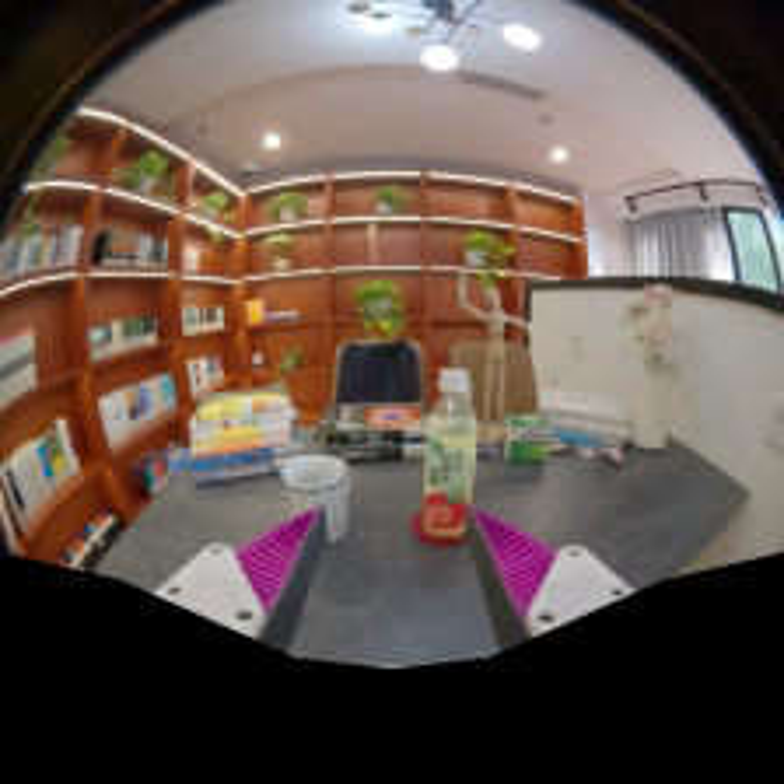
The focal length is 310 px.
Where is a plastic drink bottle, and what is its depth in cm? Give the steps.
Pixel: (449, 460)
Opposite edges: (429, 451), (474, 455)
Size in the image = √((474 − 429)² + (455 − 451)²) = 45 px
Physical size ≈ 4.9 cm
Depth = focal length × physical size ÷ size in the image = 310 × 4.9 ÷ 45 = 33.8 cm
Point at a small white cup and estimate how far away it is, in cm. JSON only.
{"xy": [330, 491], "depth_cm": 33.5}
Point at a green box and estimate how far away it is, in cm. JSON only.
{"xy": [526, 435], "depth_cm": 52.1}
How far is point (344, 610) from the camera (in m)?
0.246
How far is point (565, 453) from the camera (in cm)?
55.2
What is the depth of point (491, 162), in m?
2.004
